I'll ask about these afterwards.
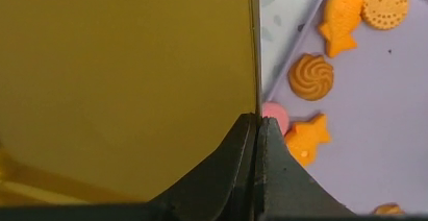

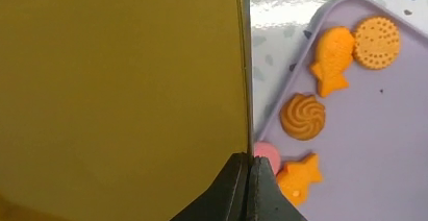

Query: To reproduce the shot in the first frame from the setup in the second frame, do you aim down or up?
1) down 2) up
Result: 1) down
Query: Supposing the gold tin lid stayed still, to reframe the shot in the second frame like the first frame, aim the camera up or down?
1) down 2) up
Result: 1) down
